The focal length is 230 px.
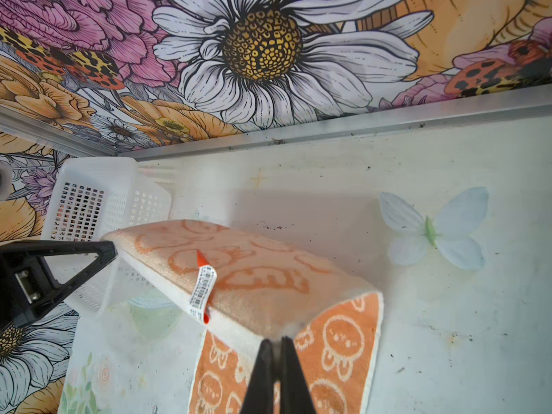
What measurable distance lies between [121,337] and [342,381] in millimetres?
488

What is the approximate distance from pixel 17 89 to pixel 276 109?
1.574 ft

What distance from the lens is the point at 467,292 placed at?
0.228m

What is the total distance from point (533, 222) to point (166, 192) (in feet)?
1.755

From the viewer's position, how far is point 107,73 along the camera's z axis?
35.0 centimetres

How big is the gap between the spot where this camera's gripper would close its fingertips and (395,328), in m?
0.221

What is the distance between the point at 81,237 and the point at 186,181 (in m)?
0.355

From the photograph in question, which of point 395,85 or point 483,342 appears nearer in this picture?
point 483,342

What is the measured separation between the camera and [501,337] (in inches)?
8.24

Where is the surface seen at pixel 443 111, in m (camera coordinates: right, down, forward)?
(0.203, -0.107, 0.285)

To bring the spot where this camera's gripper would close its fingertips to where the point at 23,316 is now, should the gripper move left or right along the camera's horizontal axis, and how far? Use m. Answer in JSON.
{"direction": "left", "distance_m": 0.216}

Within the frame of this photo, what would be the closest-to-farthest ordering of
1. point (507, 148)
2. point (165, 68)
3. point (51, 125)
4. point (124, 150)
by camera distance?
1. point (507, 148)
2. point (165, 68)
3. point (51, 125)
4. point (124, 150)

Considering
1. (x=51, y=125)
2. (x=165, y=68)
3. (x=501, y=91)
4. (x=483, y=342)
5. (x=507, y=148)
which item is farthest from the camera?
(x=51, y=125)

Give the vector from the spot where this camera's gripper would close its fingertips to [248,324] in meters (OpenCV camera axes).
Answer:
(-0.012, -0.003, 0.017)

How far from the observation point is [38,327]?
581 mm

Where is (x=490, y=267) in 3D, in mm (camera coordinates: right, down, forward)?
(211, 56, 224)

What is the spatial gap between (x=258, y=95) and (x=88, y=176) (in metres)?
0.514

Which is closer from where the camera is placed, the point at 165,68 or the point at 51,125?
the point at 165,68

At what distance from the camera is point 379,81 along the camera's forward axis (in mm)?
283

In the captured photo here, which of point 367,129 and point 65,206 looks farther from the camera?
point 65,206

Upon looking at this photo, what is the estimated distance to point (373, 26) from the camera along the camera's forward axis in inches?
8.66

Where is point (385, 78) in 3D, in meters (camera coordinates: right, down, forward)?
(0.128, -0.139, 0.277)

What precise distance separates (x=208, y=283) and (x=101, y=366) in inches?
23.33

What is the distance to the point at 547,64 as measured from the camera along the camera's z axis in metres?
0.230

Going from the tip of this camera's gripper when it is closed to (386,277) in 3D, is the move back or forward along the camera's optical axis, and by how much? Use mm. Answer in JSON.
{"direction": "forward", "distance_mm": 175}

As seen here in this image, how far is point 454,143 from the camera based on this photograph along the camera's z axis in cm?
26.2

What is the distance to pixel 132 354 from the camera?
0.466m
